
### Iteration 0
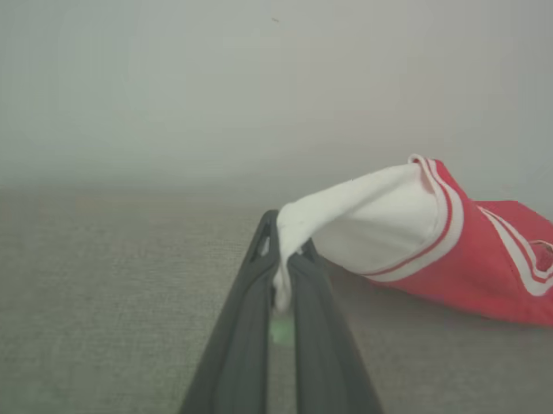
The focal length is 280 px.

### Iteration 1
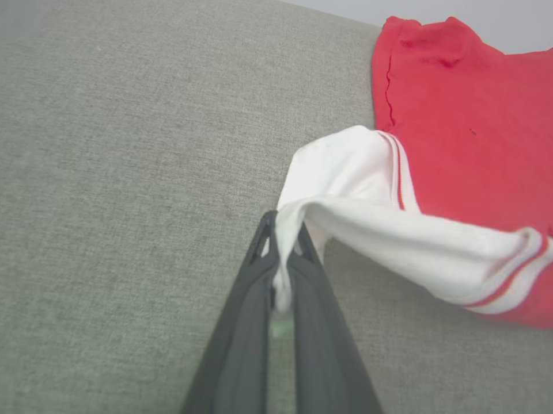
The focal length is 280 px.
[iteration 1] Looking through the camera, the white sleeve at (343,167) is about 16.2 cm away.
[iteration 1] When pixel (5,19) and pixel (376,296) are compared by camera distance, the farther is pixel (5,19).
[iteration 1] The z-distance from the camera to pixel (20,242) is 13.8 cm.
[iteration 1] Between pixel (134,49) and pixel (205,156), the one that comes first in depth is pixel (205,156).
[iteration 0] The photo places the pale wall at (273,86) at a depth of 36.4 cm.
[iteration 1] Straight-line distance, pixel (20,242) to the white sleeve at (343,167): 16.7 cm.
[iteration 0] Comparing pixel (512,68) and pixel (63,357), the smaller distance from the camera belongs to pixel (63,357).
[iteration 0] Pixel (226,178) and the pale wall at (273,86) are 15.8 cm apart.
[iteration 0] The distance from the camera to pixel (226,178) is 44.8 cm.
